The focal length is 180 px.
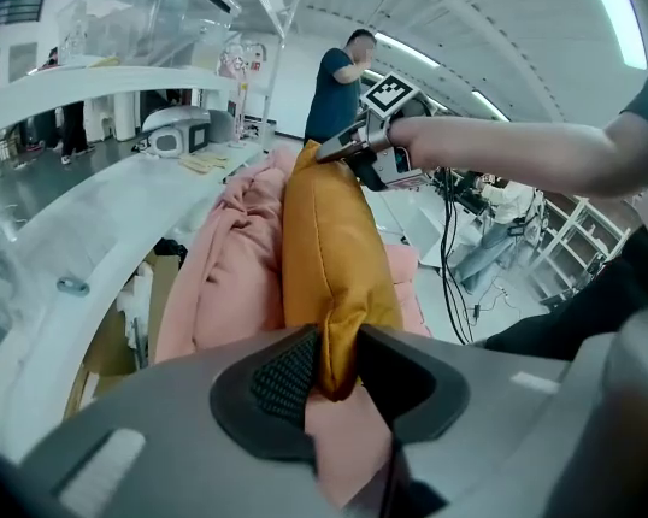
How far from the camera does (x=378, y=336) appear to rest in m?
0.088

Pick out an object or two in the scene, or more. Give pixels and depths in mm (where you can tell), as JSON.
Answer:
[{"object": "orange cushion", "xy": [325, 254], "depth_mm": 136}, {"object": "white curved shelf", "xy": [93, 206]}]

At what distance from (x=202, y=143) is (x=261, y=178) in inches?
37.54

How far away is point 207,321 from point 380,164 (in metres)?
0.268

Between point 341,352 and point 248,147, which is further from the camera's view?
point 248,147

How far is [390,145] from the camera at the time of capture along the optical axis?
0.204 metres

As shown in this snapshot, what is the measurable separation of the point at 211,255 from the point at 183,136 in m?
0.973

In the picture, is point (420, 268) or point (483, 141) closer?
point (483, 141)

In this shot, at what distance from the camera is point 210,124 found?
826 mm

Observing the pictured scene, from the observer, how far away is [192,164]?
68.4 cm

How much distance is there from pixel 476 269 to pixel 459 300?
0.380 m

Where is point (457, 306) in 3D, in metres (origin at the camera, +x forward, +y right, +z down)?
(1.516, 1.286, 0.497)

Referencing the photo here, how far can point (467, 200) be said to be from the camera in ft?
10.325

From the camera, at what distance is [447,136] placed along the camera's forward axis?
156 millimetres

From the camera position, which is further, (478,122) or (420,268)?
(420,268)

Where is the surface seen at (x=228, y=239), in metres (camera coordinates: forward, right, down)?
(0.190, -0.106, -0.020)

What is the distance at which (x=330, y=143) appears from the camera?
0.846ft

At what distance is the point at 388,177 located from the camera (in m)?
0.223
